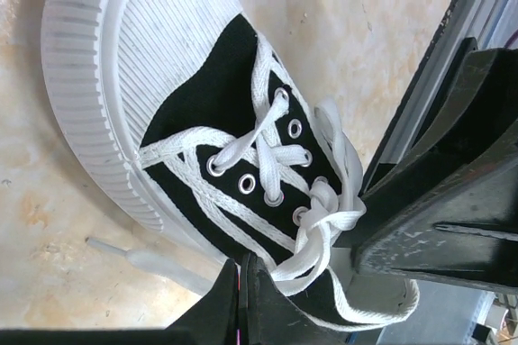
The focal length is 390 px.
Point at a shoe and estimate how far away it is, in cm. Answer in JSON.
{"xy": [201, 141], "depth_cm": 15.3}
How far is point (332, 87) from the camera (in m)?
0.28
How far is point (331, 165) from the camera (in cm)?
18.7
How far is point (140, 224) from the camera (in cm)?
19.3
